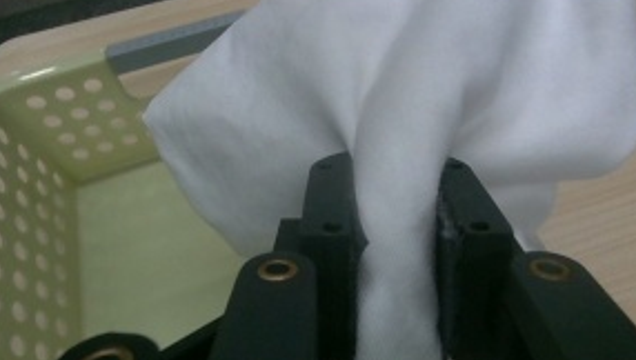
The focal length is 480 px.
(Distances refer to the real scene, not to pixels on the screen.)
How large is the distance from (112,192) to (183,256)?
6.8cm

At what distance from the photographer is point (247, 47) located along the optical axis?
134 millimetres

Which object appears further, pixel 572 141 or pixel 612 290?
pixel 612 290

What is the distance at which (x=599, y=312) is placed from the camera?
0.061m

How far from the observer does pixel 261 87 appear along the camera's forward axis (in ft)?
0.424

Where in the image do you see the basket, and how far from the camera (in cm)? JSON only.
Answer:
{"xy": [3, 230], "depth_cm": 22.8}

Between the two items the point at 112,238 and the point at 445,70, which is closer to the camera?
the point at 445,70

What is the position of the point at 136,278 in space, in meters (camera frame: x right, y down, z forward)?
(-0.102, 0.056, 0.279)

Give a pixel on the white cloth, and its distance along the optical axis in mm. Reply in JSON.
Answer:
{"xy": [425, 72], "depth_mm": 95}

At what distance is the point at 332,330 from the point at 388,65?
2.32 inches

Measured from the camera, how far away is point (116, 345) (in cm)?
6.3

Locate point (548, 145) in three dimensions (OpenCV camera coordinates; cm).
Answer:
(5.2, -0.8, 10.5)

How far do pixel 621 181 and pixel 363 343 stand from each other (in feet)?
0.877

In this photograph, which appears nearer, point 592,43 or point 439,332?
point 439,332

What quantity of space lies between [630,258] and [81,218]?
320 millimetres

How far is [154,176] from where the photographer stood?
31.3cm

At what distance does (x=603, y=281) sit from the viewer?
25.5 centimetres

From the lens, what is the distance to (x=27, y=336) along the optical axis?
8.67 inches

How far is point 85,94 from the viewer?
0.882ft
